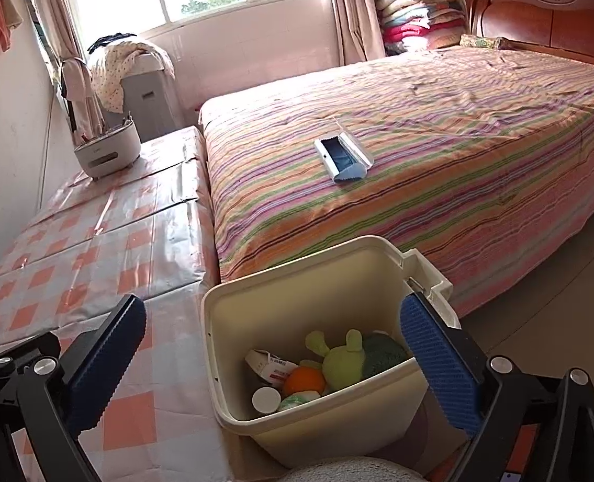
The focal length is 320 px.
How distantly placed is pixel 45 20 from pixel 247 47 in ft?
5.716

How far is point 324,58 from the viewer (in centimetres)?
263.5

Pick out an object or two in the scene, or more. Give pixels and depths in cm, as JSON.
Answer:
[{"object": "bin", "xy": [312, 285], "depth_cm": 36.1}]

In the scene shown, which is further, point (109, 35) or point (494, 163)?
point (109, 35)

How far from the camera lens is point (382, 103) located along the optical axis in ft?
2.605

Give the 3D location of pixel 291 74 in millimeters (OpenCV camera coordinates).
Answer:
(-33, -1501, 2642)

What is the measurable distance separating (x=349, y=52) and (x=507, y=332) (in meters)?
2.672

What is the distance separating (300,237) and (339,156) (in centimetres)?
18.2

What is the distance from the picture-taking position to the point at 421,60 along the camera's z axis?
1374 mm

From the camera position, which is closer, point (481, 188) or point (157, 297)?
point (157, 297)

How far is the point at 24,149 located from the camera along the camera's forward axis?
37.47 inches

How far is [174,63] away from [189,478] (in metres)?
2.844

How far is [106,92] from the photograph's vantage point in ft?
5.587

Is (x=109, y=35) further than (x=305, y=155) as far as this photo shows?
Yes

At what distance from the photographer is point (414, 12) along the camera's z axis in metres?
1.903

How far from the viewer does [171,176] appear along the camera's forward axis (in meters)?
0.687

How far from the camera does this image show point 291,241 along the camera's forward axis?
42.5cm

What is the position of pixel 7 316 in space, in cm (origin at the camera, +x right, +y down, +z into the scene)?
(-47.9, 14.5, 36.7)
